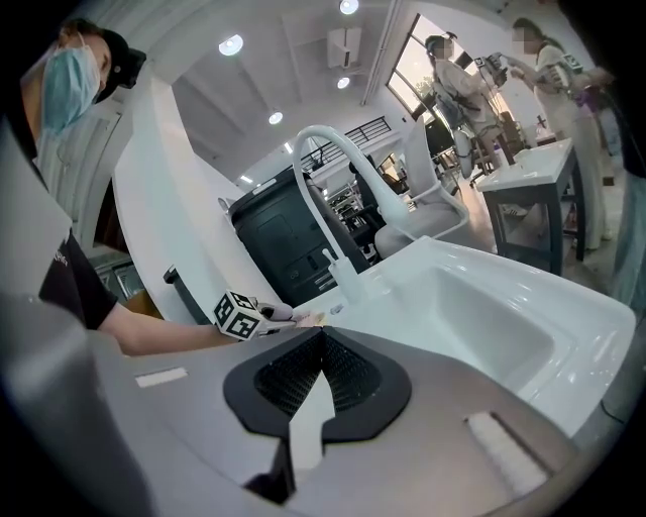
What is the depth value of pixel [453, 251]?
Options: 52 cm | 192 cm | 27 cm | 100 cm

27 cm

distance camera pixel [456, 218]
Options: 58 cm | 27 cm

58 cm

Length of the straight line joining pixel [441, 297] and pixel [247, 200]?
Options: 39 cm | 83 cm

83 cm

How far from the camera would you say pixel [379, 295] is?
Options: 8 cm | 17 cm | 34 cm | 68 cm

34 cm

